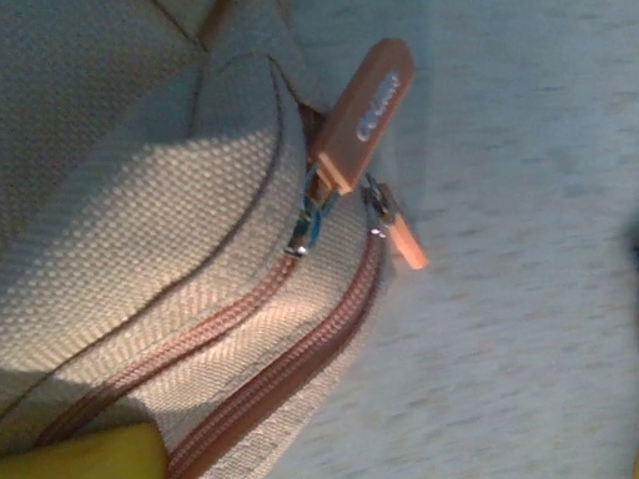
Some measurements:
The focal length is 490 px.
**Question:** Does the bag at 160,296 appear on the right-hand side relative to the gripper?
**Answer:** No.

